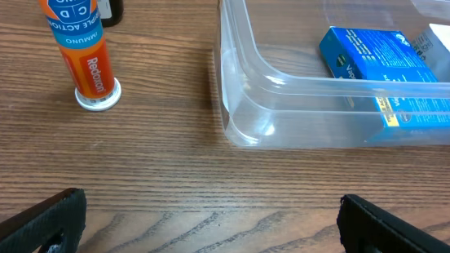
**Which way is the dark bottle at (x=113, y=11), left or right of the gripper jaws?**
left

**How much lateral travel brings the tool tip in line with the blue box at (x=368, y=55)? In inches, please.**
5.6 inches to the right

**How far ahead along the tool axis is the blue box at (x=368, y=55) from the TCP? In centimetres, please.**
16.3 centimetres

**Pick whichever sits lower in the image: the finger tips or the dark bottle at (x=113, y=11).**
the finger tips

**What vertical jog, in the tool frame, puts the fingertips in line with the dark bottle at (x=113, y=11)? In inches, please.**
1.9 inches up

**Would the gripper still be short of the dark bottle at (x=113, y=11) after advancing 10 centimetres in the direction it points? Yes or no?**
yes

